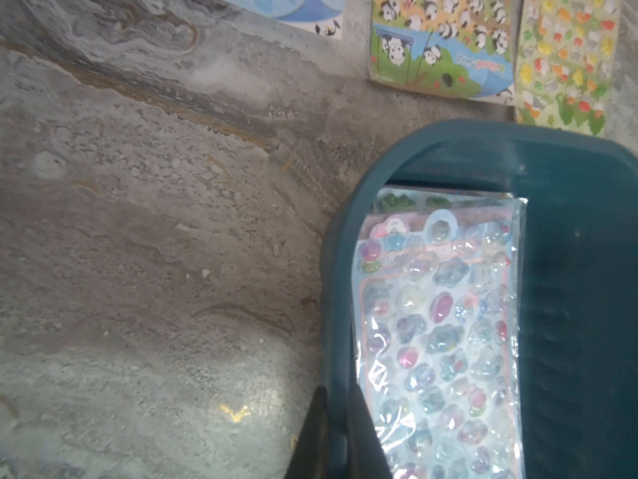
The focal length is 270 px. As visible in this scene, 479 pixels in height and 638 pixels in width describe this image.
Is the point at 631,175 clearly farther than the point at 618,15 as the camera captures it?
No

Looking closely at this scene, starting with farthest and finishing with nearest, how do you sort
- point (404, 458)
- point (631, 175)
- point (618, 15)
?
point (618, 15) > point (404, 458) > point (631, 175)

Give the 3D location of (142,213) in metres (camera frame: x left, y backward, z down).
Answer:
(0.076, -0.123, -0.010)

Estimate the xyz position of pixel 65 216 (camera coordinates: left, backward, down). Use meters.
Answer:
(0.102, -0.117, -0.009)

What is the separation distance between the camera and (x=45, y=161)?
11.4cm

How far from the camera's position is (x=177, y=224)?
126 mm

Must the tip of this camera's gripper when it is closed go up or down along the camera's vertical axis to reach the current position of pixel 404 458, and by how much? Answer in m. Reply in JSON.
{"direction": "down", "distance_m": 0.049}

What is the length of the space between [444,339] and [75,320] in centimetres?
16.2

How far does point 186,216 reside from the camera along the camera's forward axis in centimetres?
12.7

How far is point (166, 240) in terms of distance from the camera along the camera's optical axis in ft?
0.410

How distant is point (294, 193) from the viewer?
5.40 inches

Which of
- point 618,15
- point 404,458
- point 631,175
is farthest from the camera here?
point 618,15

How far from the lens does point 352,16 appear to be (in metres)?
0.141

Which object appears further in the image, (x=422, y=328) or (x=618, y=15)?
(x=618, y=15)

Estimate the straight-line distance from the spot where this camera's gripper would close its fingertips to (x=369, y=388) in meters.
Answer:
0.033

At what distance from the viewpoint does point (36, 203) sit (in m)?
0.114

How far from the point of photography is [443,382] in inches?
4.99

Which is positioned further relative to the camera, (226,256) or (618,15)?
(618,15)

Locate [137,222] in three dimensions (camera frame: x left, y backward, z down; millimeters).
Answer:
(78, -122, -7)

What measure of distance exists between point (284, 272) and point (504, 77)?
17.4cm

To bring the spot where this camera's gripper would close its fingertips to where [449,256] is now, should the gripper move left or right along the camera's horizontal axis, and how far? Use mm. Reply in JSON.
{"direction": "right", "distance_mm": 56}

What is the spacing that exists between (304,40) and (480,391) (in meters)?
0.188

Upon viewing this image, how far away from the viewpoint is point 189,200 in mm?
126

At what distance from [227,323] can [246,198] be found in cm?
5.7

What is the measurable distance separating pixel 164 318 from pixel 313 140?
0.105 m

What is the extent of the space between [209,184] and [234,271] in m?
0.040

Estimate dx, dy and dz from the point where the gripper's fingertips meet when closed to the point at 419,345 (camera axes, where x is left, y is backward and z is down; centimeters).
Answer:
(-4.1, -3.0, -0.4)
